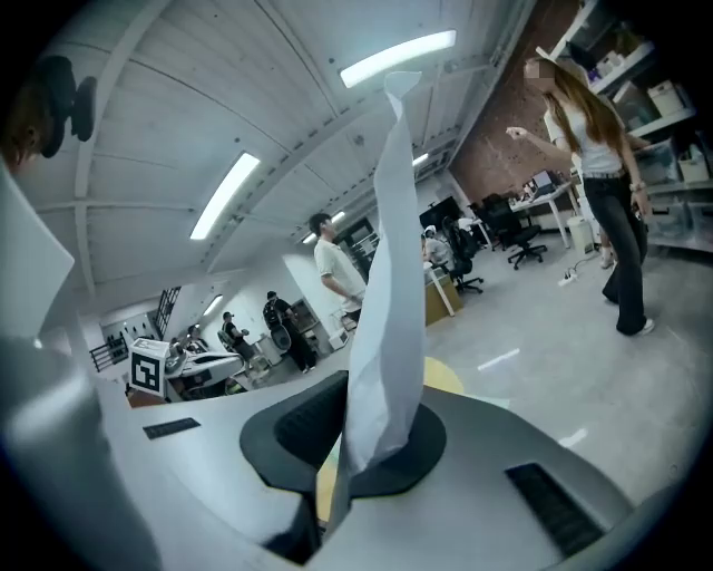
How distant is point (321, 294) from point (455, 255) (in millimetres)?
3020

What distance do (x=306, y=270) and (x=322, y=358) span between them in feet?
6.922

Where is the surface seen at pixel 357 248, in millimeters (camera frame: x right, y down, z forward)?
(93, -1152, 4962)

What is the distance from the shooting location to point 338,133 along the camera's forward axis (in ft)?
5.155

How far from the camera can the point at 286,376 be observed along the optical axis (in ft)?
10.553

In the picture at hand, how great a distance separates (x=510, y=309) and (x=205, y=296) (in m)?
6.063

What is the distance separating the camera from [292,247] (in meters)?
4.040

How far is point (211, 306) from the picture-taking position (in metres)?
3.764

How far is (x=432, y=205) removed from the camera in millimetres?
4345

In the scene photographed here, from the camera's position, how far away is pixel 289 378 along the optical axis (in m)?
3.197

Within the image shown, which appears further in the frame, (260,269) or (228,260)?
(260,269)

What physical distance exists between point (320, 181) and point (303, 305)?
2.442 meters

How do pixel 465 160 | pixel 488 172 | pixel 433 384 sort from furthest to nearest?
pixel 465 160, pixel 488 172, pixel 433 384

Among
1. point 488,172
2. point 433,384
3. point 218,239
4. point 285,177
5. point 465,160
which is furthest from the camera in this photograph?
point 465,160

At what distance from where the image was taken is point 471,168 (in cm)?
312.5

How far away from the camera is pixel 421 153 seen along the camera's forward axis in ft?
9.639

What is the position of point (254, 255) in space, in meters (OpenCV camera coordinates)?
(-2.383, -0.737, 3.673)

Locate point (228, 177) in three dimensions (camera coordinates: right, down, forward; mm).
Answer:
(-1108, -965, 1137)

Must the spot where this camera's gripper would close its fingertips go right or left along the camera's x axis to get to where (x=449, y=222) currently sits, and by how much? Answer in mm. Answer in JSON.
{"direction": "right", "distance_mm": 1361}

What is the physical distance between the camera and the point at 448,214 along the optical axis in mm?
4184

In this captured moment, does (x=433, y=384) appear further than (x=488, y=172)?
No

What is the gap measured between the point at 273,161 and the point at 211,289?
370.9 cm

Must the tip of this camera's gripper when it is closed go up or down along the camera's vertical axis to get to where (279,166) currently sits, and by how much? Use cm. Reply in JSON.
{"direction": "up", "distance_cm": 159.7}

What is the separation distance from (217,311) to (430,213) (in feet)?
22.816

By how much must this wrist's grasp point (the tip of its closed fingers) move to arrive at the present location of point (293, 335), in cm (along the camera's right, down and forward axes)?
(-108.9, 82.9, 279.8)

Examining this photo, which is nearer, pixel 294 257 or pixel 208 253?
pixel 208 253

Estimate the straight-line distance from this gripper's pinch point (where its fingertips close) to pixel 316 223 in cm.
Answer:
146.0
